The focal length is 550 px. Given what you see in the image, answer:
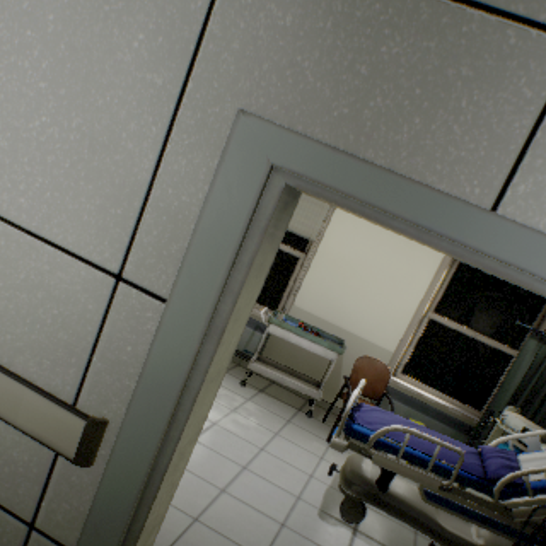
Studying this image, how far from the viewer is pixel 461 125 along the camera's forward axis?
1483 millimetres

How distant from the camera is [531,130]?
1.44m

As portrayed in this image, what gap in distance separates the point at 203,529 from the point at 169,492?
5.34 feet

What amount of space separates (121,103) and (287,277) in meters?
5.21

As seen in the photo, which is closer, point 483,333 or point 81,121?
point 81,121

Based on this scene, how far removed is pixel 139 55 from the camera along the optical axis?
172 centimetres

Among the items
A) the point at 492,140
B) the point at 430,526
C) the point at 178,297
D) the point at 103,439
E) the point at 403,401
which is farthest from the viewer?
the point at 403,401

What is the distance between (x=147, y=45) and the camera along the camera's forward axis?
5.63ft

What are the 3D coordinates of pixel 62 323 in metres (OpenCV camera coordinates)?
(-0.71, 0.18, 1.81)

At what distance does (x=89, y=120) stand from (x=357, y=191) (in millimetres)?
861

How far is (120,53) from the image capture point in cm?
174

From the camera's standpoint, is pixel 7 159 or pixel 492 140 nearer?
pixel 492 140

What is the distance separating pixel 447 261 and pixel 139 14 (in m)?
5.12

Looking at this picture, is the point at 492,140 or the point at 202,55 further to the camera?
the point at 202,55

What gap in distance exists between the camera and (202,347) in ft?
5.44

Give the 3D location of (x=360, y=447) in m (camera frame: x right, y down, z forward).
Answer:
(0.66, 1.34, 3.98)

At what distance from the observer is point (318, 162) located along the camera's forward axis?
1545 mm

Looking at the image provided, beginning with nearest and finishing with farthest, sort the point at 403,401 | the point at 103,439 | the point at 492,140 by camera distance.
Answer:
1. the point at 492,140
2. the point at 103,439
3. the point at 403,401

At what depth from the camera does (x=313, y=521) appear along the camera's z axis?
3872mm

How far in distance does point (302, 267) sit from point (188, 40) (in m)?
5.07

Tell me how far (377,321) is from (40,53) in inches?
204

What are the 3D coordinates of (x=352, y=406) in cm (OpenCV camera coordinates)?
(65, 113, 440)

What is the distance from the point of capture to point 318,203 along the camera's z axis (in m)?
6.62
